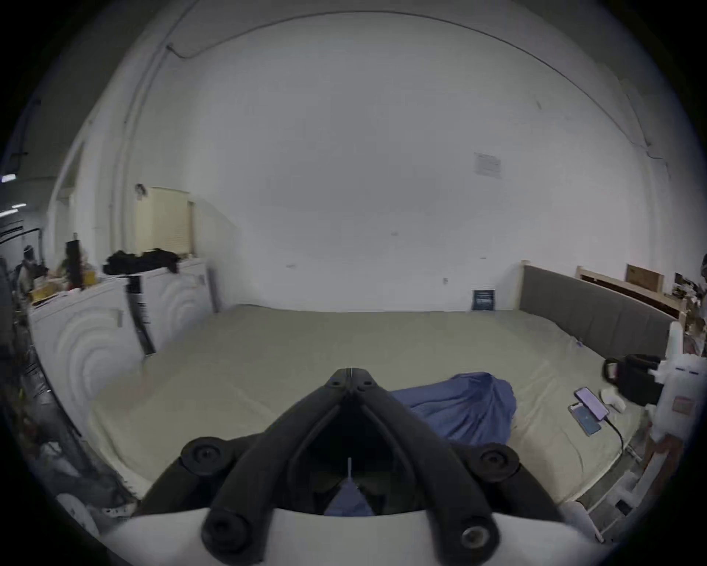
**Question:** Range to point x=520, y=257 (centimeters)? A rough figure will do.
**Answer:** 118cm

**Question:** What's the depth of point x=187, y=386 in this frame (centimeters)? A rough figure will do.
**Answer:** 49cm

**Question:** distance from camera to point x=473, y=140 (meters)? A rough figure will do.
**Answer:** 1.03m

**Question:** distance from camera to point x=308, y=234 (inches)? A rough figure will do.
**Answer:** 48in

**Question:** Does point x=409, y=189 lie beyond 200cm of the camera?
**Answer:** No

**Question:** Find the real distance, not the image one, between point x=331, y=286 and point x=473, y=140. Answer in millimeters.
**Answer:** 1378mm

